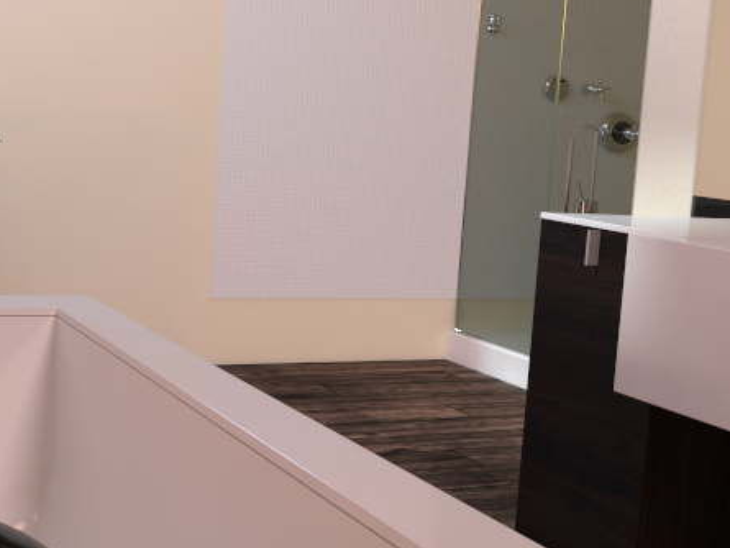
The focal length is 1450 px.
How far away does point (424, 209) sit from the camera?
6016mm

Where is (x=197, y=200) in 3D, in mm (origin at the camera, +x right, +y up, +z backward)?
(-626, 275, -5631)

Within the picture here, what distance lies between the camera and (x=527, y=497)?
2.81 m

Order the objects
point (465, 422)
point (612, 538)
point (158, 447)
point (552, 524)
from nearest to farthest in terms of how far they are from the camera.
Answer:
point (158, 447) → point (612, 538) → point (552, 524) → point (465, 422)

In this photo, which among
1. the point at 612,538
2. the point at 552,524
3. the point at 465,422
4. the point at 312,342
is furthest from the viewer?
the point at 312,342

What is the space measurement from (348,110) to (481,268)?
830 millimetres

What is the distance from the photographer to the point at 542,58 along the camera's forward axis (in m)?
5.53

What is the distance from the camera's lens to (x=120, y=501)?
6.87 ft

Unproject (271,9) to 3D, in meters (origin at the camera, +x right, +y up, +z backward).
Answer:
(-0.35, 1.01, -5.65)

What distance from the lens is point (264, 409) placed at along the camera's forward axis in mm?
1760

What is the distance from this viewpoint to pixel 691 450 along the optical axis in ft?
8.15

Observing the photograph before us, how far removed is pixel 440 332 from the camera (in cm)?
613

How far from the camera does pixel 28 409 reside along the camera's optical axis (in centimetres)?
249

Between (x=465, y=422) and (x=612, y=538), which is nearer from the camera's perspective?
(x=612, y=538)

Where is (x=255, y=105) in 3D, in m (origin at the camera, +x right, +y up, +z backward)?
(-0.41, 0.64, -5.67)

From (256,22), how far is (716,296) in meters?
3.74

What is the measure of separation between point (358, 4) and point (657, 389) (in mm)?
3753

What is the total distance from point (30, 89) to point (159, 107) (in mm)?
463

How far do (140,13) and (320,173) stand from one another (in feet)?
3.00

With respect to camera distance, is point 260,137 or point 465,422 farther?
point 260,137

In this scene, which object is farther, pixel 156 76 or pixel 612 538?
pixel 156 76

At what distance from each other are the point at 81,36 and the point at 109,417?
343 centimetres

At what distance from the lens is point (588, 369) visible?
8.56ft
